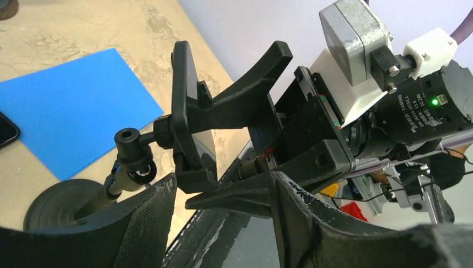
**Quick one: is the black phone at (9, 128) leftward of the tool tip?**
Yes

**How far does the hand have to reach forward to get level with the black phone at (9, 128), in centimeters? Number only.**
13.9

